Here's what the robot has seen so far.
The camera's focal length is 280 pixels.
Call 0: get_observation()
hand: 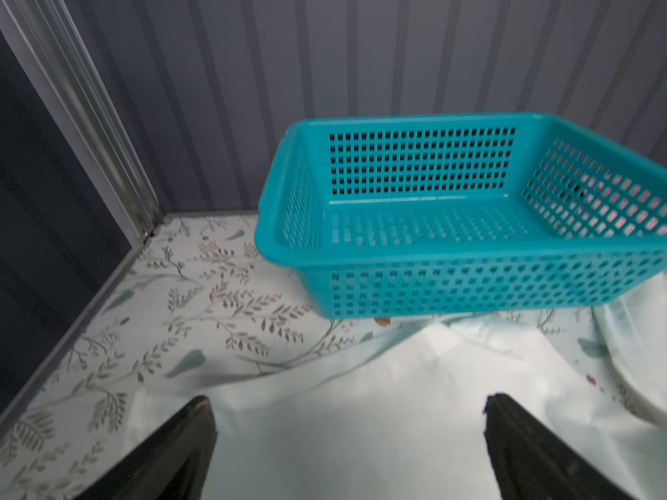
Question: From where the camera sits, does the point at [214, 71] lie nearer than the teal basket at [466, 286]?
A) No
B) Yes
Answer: A

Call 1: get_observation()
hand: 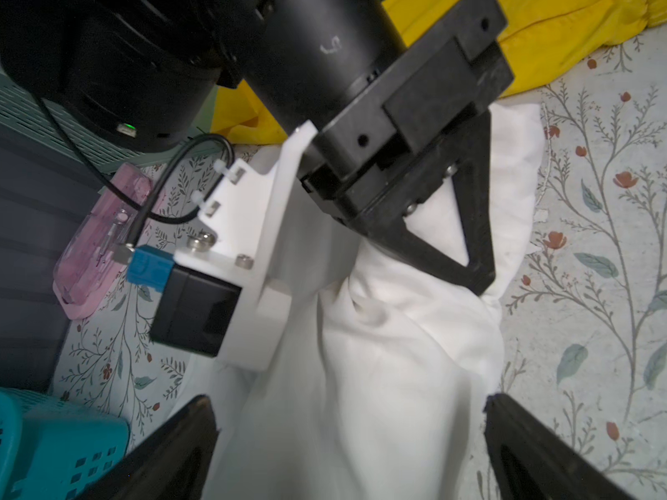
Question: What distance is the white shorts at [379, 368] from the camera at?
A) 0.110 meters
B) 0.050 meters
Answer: A

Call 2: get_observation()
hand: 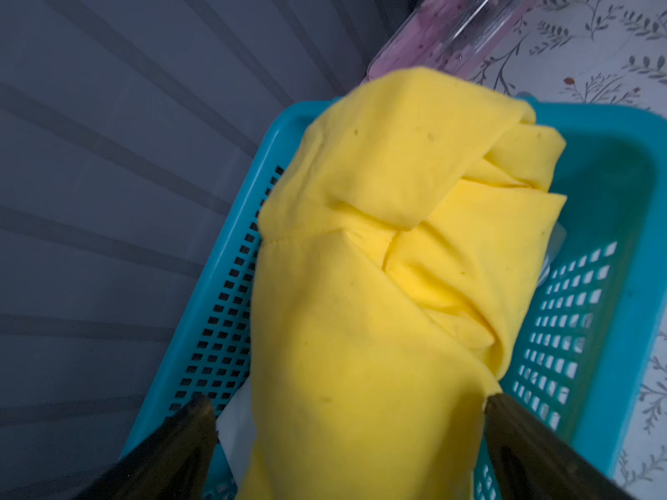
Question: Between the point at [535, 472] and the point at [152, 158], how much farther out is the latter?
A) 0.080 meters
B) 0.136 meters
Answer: B

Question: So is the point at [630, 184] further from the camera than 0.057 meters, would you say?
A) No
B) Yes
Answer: B

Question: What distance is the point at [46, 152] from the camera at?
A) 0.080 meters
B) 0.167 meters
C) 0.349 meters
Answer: B

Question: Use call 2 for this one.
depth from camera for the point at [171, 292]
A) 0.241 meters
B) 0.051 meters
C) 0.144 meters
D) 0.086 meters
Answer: A

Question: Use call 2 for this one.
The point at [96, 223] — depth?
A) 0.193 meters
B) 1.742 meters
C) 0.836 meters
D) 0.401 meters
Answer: A

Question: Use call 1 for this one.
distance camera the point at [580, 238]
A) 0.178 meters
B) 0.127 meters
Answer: A

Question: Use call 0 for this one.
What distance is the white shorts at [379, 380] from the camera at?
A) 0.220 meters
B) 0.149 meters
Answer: A

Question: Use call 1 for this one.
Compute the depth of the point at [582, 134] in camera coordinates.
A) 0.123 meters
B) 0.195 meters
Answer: B

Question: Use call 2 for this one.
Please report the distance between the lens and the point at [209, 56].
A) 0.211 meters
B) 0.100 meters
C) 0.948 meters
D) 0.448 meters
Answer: A

